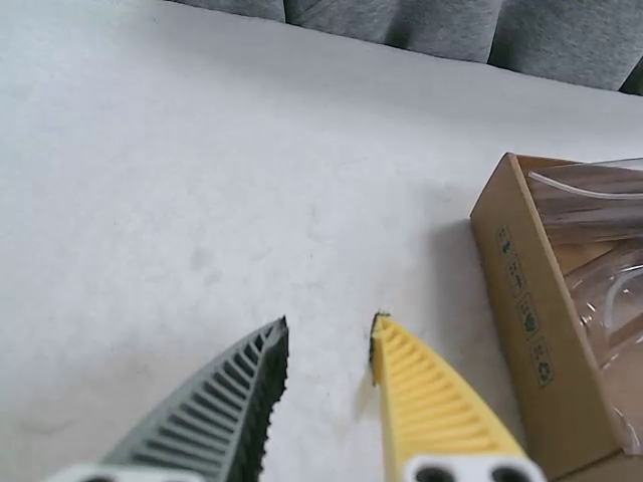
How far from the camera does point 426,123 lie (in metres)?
0.39

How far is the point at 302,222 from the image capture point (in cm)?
29.9

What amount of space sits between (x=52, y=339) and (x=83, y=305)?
0.02 m

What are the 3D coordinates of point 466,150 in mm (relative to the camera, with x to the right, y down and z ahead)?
(126, -75, 379)

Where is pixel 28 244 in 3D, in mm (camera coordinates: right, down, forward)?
(-159, 2, 253)

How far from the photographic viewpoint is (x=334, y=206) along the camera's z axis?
31.0 cm

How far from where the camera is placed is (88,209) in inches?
10.94

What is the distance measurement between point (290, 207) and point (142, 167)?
0.10 meters

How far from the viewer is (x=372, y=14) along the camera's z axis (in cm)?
45.4

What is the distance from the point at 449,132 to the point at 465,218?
0.315 feet

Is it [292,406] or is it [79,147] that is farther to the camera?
[79,147]

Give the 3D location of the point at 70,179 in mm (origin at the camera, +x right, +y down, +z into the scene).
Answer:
(-154, -38, 289)

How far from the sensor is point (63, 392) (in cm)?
21.2

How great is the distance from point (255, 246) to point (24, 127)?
17.8 cm

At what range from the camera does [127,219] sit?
27.9 cm

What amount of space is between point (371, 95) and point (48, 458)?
13.50 inches

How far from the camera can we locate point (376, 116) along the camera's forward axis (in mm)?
382

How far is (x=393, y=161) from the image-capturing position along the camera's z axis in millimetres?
352

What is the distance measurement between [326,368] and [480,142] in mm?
251
